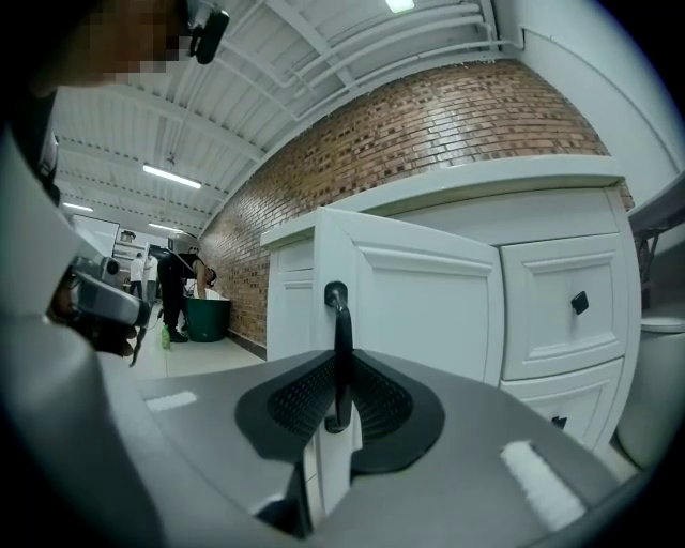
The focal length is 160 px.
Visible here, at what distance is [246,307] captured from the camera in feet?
5.587

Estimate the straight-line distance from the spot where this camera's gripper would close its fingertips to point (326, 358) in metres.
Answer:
0.013

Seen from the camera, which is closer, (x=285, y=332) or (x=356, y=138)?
(x=285, y=332)

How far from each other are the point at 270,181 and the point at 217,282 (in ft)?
6.936

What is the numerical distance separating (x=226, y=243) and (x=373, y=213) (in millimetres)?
3096

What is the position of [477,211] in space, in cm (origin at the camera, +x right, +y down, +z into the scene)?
(23.7, -10.8, 22.7)

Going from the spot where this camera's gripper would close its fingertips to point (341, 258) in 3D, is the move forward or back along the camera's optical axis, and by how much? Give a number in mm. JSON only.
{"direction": "forward", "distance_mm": 20}

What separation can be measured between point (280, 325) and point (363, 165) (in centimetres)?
107.6

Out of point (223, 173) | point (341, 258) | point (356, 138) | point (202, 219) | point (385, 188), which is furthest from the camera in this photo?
point (202, 219)

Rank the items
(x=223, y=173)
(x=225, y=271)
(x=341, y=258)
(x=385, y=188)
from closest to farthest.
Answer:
1. (x=341, y=258)
2. (x=385, y=188)
3. (x=225, y=271)
4. (x=223, y=173)

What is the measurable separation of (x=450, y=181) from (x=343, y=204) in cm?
22.3

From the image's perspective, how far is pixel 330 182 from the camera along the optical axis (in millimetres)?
1137

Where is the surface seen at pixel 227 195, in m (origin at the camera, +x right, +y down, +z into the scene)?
(-2.760, -1.839, 3.155)

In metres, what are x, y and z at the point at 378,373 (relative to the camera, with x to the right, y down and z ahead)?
(0.018, 0.051, 0.073)

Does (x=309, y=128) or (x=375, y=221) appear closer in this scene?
(x=375, y=221)

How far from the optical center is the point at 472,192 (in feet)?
0.722

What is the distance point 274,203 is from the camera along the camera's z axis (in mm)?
1609

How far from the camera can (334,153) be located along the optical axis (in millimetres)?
1163

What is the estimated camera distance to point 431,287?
15.0 centimetres

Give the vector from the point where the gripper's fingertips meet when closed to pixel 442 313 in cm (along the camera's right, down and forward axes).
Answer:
(11.2, -1.0, 4.6)

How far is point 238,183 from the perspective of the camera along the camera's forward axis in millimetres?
2756

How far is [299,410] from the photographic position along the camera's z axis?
0.209ft

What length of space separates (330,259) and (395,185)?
0.827 ft

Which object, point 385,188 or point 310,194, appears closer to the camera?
point 385,188

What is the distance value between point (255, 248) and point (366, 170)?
145.9cm

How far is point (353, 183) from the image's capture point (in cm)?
100.1

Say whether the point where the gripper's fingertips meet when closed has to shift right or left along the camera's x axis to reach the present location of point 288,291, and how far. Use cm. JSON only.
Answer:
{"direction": "left", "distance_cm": 16.3}
